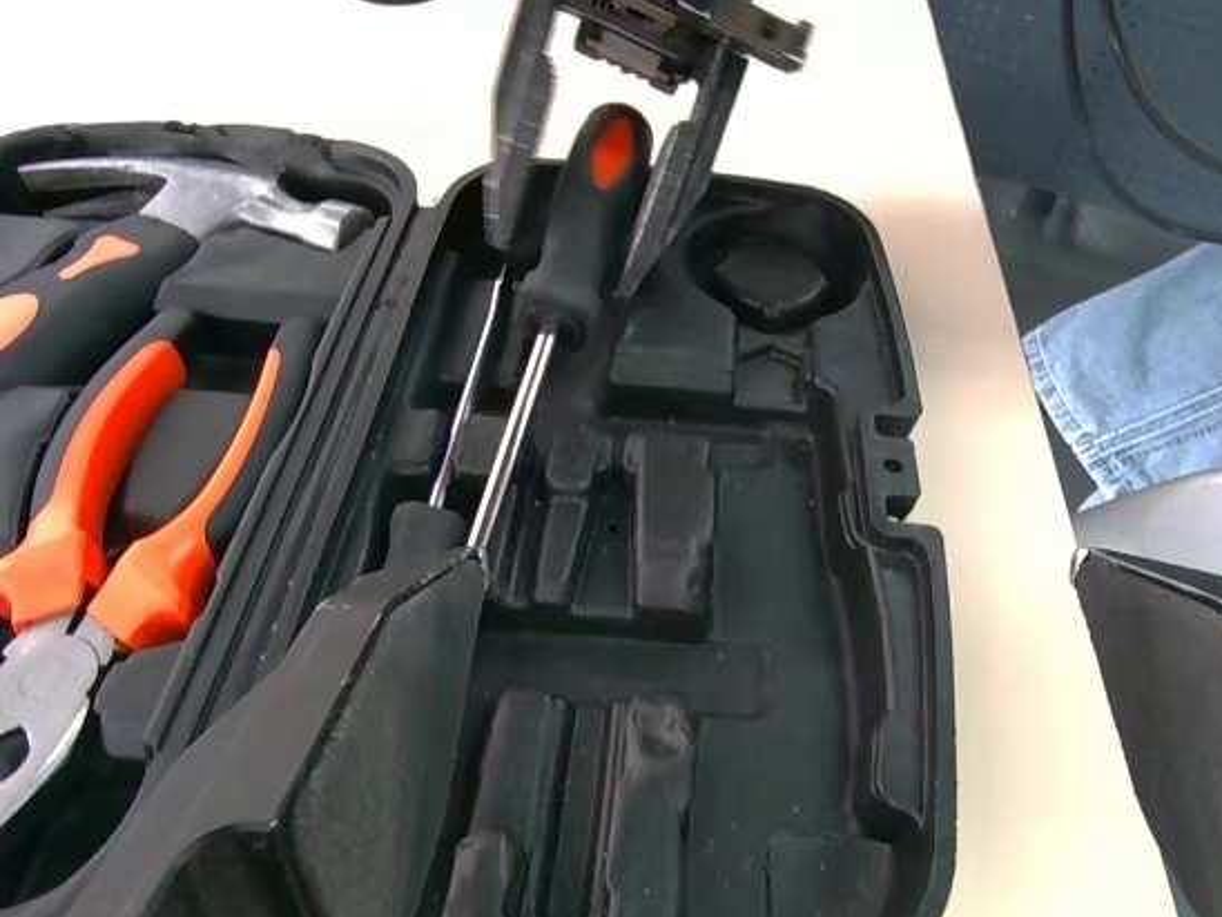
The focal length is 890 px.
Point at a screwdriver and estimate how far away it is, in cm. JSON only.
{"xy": [563, 297], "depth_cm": 22.8}
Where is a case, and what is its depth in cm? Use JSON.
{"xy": [656, 788], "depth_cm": 17.3}
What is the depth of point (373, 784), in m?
0.070
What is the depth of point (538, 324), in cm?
23.1
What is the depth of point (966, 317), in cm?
29.7
